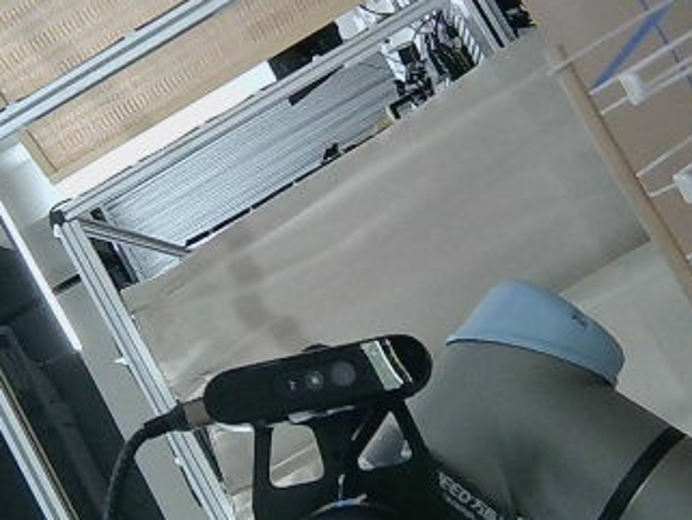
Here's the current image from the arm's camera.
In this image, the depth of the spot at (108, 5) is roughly one hundred eighty centimetres.
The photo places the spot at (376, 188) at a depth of one hundred eighty-eight centimetres.
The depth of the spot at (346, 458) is thirty-nine centimetres.
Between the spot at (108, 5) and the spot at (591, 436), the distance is one hundred fifty-four centimetres.
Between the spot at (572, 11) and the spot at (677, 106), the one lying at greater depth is the spot at (572, 11).
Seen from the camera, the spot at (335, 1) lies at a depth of one hundred eighty-five centimetres.
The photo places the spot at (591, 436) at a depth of forty-seven centimetres.
